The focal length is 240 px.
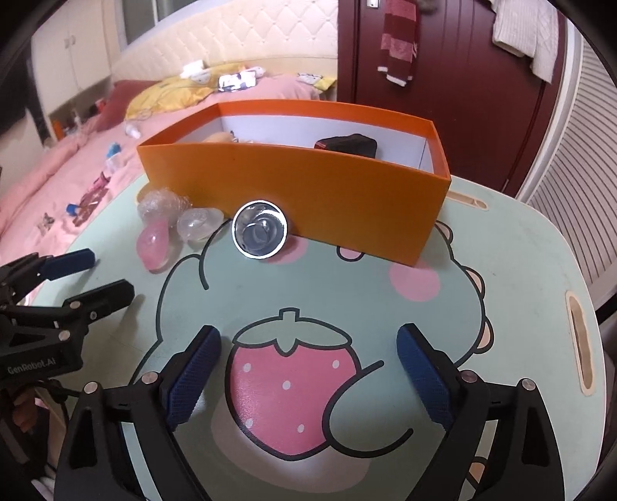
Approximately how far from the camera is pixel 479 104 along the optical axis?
19.99 inches

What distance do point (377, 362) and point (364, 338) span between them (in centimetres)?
1.5

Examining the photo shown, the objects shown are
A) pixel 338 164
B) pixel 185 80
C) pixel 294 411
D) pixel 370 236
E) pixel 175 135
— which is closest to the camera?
pixel 294 411

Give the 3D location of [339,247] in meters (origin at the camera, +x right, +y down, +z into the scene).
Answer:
(0.021, -0.010, 0.160)

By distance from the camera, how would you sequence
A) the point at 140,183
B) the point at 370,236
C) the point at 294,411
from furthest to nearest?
1. the point at 140,183
2. the point at 370,236
3. the point at 294,411

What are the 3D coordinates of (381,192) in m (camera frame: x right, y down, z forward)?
(0.039, -0.037, 0.119)

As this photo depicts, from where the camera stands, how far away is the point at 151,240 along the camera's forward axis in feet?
0.488

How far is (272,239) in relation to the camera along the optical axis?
0.486ft

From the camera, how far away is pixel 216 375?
0.105 meters

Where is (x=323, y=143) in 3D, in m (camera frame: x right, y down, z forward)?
(0.013, -0.097, 0.178)

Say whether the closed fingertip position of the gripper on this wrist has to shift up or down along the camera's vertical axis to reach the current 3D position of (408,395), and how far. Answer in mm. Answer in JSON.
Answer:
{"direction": "down", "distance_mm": 29}

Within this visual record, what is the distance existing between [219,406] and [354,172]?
0.136 meters

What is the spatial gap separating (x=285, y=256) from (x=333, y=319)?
0.054 meters

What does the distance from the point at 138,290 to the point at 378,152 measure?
246 millimetres

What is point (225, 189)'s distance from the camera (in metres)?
0.157

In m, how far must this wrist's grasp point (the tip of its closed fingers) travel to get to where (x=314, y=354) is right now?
0.019

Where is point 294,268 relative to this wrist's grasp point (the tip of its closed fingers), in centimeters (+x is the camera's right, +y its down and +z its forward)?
(-1.0, -3.3, 2.0)

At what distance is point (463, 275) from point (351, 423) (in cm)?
12.3

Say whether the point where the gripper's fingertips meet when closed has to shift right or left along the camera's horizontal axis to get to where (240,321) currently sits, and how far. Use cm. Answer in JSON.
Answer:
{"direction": "left", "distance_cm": 3.9}

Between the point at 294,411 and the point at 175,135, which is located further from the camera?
the point at 175,135

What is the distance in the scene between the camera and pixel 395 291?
0.137 meters

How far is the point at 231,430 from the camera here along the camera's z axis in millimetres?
87

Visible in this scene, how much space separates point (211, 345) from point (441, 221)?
0.193 metres

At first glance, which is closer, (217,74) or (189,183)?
(189,183)

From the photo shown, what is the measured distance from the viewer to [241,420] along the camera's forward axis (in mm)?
90

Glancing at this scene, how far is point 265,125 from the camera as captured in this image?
233 mm

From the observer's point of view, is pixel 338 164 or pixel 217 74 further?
pixel 217 74
